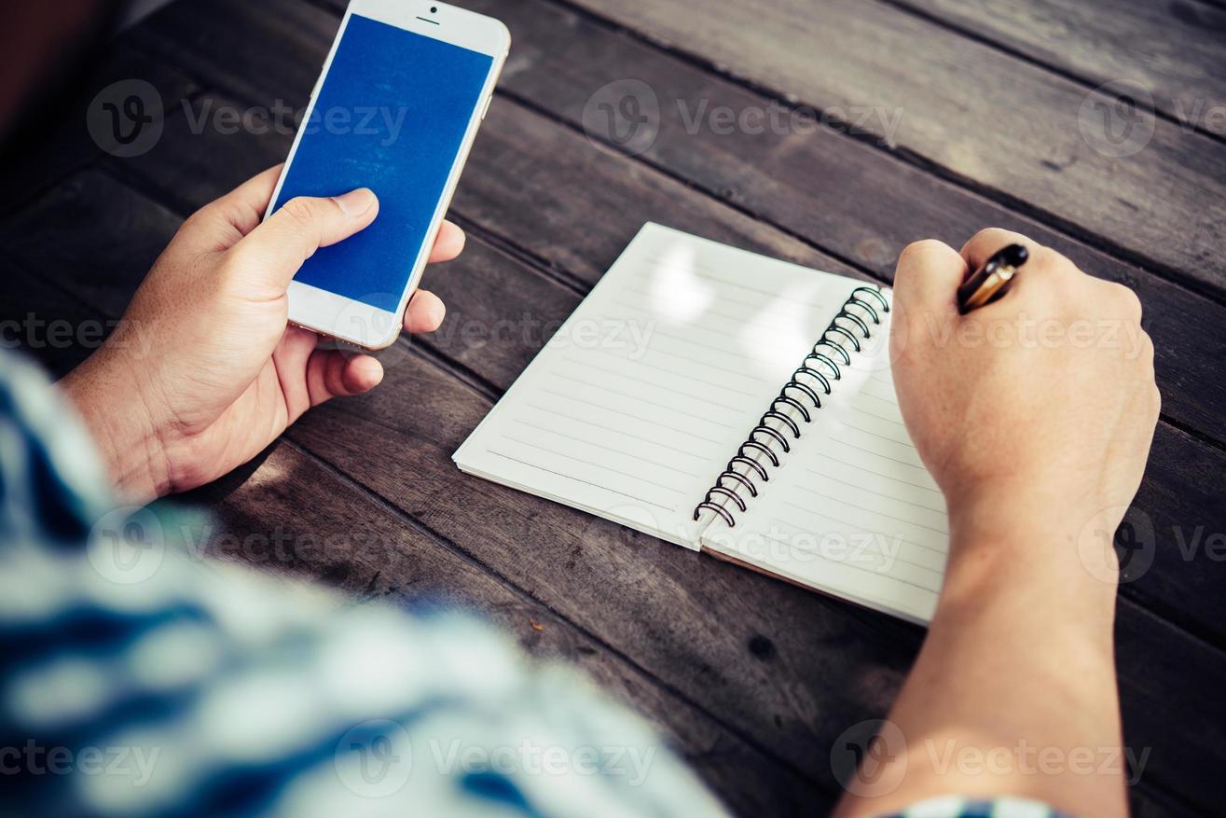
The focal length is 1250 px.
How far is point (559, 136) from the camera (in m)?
0.583
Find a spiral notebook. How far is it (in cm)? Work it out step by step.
Position in the image: (732, 421)
Edge pixels: (546, 347), (945, 511)
Apparent size = √((945 - 546)² + (511 - 347)²) = 431 px
Actual size ≈ 16.1 cm
Distance = focal length × actual size / apparent size = 1250 × 16.1 / 431 = 46.7 cm
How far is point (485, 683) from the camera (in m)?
0.417
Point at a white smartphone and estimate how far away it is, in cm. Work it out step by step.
Position in the image: (388, 148)
Edge pixels: (336, 338), (429, 0)
Apparent size = √((429 - 336)² + (338 - 0)²) = 351 px
Actual size ≈ 13.8 cm
Distance = focal length × actual size / apparent size = 1250 × 13.8 / 351 = 49.1 cm
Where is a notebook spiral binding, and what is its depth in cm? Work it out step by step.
Position in the image: (793, 406)
Edge pixels: (697, 518), (878, 291)
Apparent size = √((878 - 697)² + (518 - 291)²) = 290 px
Actual size ≈ 10.7 cm
Distance = focal length × actual size / apparent size = 1250 × 10.7 / 290 = 46.1 cm
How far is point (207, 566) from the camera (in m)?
0.446
